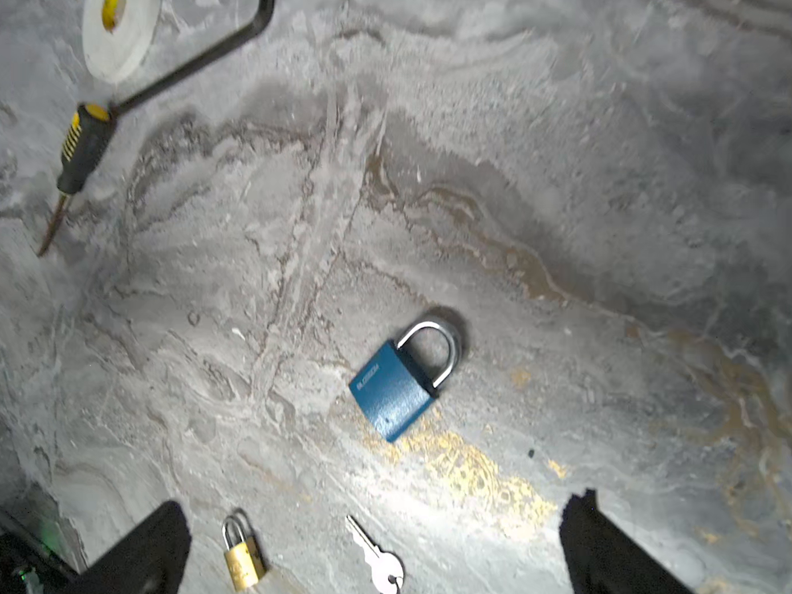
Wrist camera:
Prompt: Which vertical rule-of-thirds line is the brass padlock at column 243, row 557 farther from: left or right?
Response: right

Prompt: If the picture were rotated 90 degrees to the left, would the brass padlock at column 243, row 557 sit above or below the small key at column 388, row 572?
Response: below

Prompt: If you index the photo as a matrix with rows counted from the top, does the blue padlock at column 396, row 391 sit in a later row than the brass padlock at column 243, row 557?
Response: no

